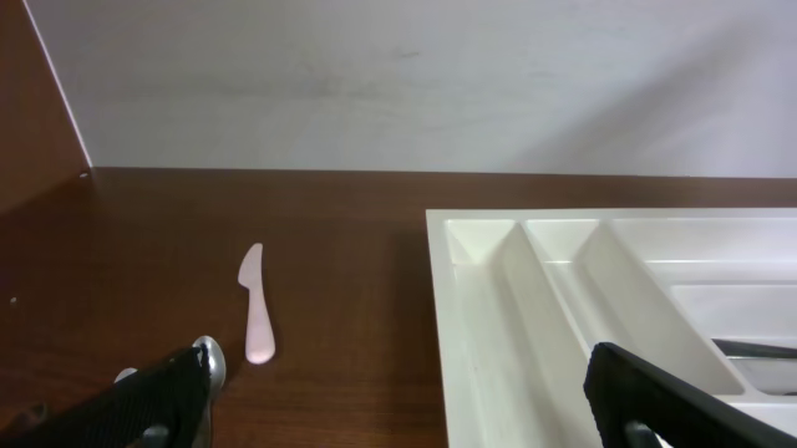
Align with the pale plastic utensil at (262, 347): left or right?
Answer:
Left.
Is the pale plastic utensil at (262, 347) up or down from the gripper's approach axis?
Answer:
Down.
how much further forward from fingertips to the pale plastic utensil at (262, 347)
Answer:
164 millimetres.
